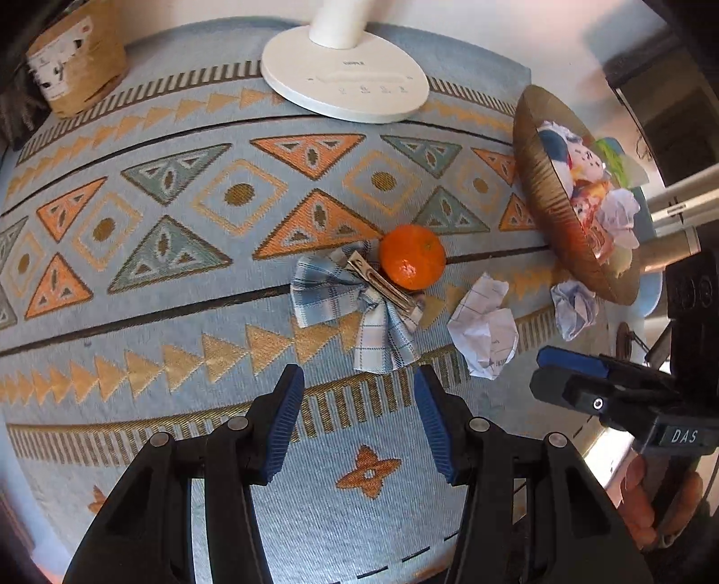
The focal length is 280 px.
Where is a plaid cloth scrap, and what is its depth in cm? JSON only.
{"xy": [326, 290], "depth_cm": 14.8}
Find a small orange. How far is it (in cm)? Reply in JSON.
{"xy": [413, 260], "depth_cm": 14.9}
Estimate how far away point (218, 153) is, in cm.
15.1
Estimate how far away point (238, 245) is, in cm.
14.9
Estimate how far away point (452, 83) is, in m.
0.240
